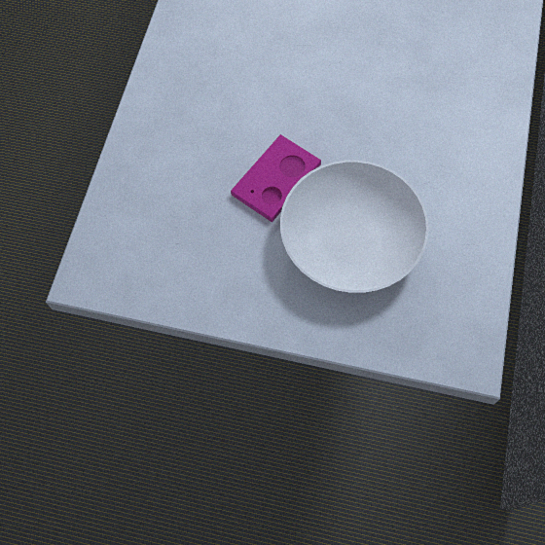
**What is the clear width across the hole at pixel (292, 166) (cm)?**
Approximately 3.3 cm.

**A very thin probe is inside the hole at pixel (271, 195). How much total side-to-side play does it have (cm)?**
Approximately 2.6 cm.

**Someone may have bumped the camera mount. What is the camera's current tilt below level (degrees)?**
Approximately 67°.

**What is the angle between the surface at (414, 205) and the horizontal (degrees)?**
Approximately 59°.

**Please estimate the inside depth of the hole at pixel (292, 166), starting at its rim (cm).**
Approximately 0.4 cm.

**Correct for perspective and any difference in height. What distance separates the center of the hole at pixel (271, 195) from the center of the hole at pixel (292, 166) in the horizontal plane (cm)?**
Approximately 4.9 cm.

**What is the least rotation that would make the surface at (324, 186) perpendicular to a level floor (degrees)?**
Approximately 45°.

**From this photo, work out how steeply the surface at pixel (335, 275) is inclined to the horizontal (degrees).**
Approximately 33°.

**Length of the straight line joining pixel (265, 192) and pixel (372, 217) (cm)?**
Approximately 13.8 cm.

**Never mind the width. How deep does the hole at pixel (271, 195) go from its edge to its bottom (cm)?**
Approximately 0.7 cm.

